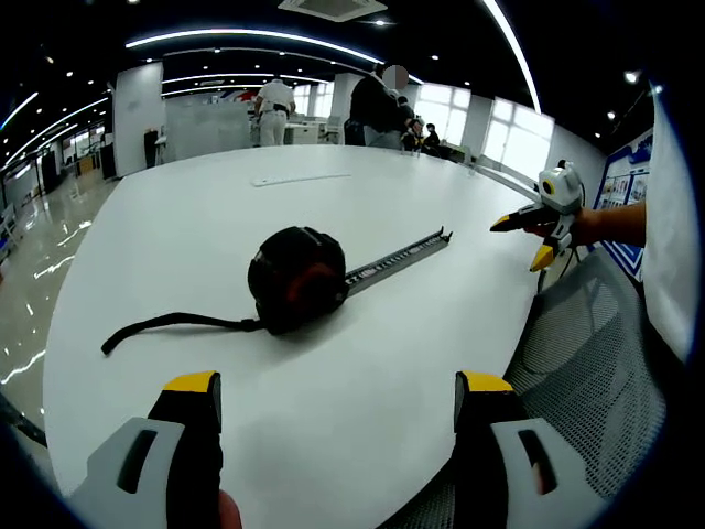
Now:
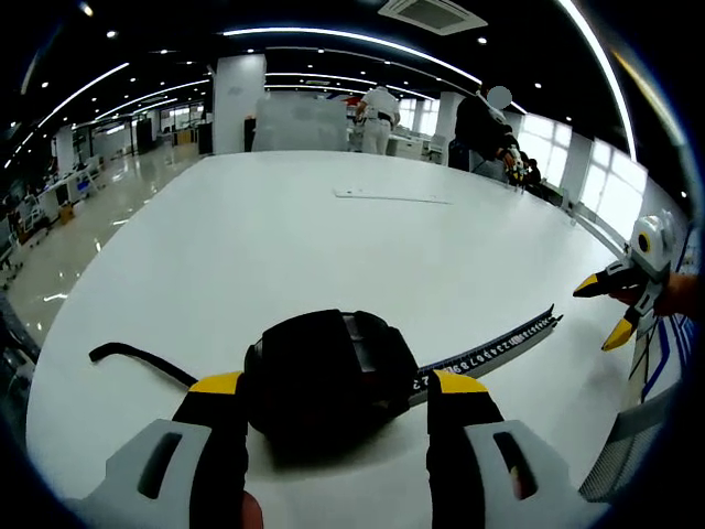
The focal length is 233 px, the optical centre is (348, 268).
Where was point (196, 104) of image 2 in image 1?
[95, 126]
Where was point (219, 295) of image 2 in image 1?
[193, 268]
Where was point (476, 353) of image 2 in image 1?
[385, 260]
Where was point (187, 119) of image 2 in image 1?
[88, 144]
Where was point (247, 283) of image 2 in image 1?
[211, 255]
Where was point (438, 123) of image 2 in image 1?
[333, 105]
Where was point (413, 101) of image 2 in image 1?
[307, 87]
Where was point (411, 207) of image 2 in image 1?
[316, 183]
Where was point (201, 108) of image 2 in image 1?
[100, 130]
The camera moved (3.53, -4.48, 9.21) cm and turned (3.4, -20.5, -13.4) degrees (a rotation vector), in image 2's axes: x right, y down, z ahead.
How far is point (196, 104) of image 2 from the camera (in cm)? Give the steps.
In image 1: (95, 126)
Lens distortion: too large to triangulate
Depth by eye ≈ 329.9 cm
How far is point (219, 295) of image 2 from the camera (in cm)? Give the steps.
In image 1: (193, 268)
Lens distortion: too large to triangulate
Depth by eye ≈ 20.6 cm
